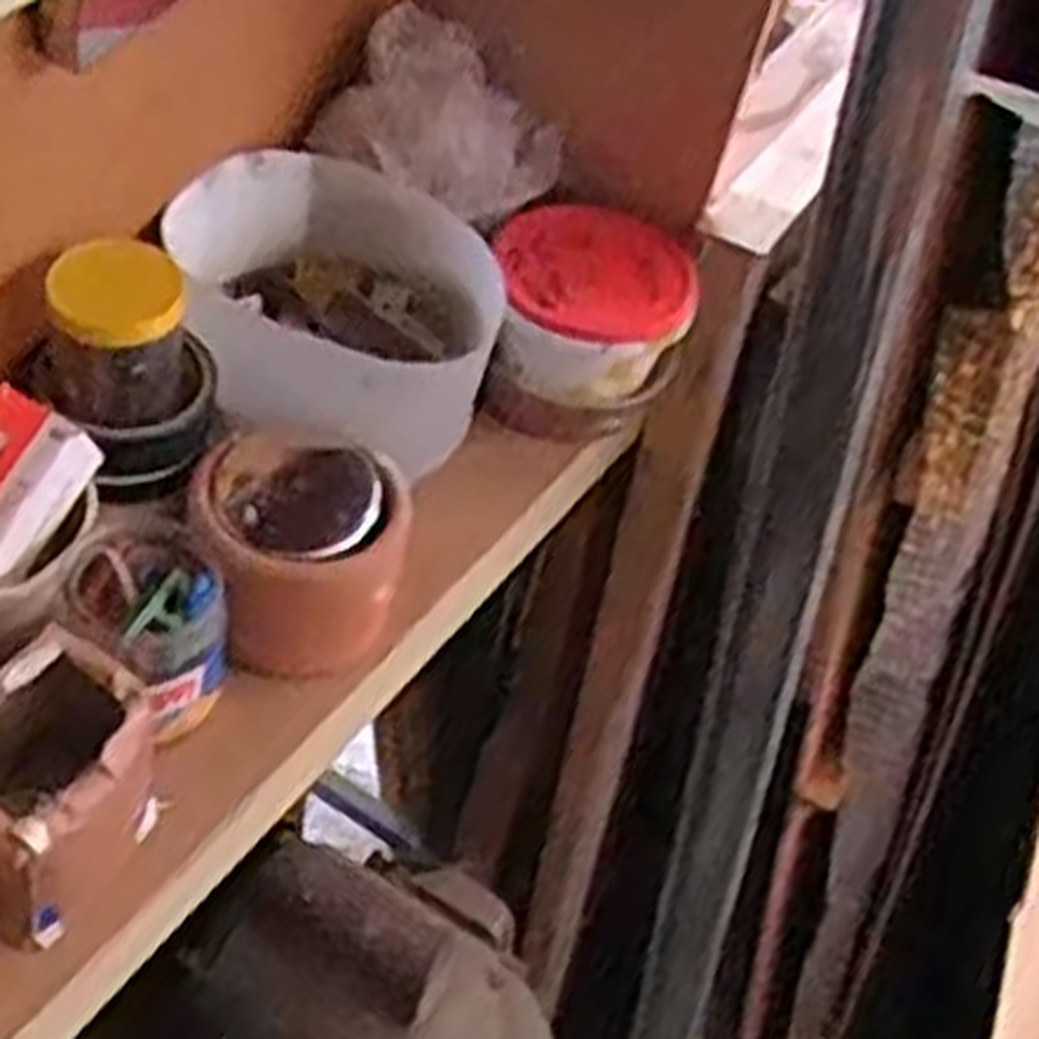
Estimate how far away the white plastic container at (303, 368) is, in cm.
79.3
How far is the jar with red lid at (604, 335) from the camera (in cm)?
84.1
